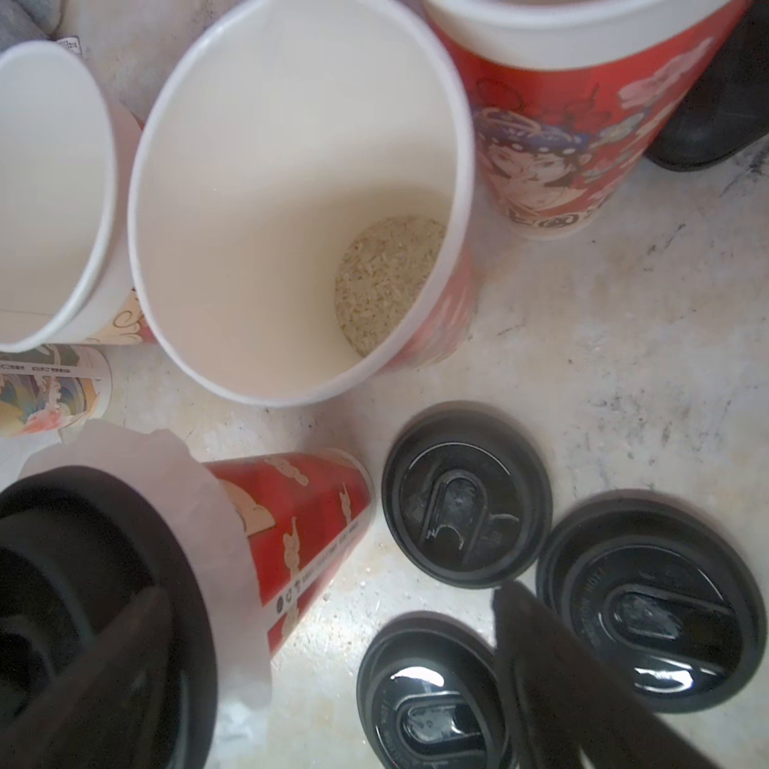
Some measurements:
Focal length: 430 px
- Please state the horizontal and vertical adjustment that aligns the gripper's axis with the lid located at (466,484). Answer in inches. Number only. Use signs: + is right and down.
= [2.8, 2.3]
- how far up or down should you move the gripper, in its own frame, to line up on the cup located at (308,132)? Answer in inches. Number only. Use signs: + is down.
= -3.6
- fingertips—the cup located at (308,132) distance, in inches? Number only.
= 5.0
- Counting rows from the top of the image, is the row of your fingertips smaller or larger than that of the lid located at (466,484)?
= larger
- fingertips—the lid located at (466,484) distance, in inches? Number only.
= 5.9
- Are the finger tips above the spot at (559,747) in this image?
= yes
